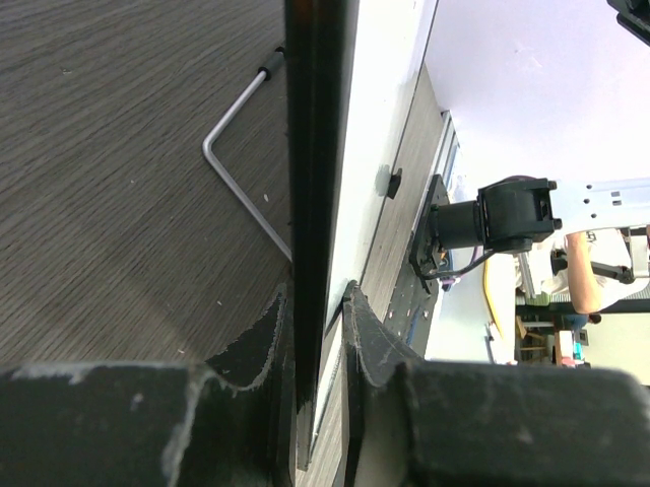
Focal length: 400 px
Operator: Say the depth of the point at column 137, row 69. Answer in cm.
Robot: 19.5 cm
Operator: Which is the more distant of the point at column 632, row 127 and the point at column 103, row 339?
Robot: The point at column 632, row 127
Operator: Compute the depth of the point at column 476, row 48 in camera coordinates. Answer in cm.
Robot: 63.6 cm
Operator: Between the point at column 493, row 87 and the point at column 103, row 339, what's the distance, in cm?
Robot: 70.8 cm
Operator: So how far away from us is the point at column 424, row 236 in this picture, in cm?
Robot: 49.7 cm
Operator: Could you check if the point at column 114, row 329 is closer to the camera than 40 cm?
Robot: Yep
